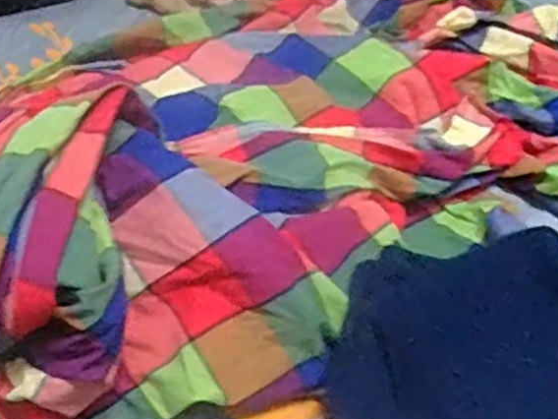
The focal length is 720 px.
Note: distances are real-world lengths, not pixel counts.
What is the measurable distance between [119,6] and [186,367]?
0.530 metres

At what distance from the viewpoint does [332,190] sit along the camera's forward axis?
59.6cm

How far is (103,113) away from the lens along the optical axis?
0.480 metres

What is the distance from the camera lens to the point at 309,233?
57.2 cm

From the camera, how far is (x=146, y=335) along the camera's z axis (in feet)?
1.701

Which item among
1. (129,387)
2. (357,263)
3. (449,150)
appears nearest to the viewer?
(129,387)

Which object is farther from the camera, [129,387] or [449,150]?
[449,150]

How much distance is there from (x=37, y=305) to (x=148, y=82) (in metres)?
0.327

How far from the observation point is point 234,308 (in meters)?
0.515

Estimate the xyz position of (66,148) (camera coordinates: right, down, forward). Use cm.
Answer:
(-13.3, -3.9, 43.7)

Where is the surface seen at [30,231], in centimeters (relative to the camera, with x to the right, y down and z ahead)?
(-14.7, 1.3, 40.9)

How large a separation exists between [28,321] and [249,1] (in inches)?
19.33

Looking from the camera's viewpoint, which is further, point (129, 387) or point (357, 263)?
point (357, 263)

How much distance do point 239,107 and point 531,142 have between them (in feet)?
0.997

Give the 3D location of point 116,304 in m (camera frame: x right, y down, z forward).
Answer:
(-0.101, 0.059, 0.435)

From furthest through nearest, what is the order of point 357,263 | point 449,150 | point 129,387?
1. point 449,150
2. point 357,263
3. point 129,387

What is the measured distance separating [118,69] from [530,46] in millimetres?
453

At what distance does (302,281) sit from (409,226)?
208 millimetres

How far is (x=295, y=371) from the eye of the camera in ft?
1.738

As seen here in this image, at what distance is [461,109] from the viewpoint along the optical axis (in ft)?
2.415

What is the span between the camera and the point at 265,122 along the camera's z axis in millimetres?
638

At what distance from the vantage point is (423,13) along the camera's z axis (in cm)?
84.5
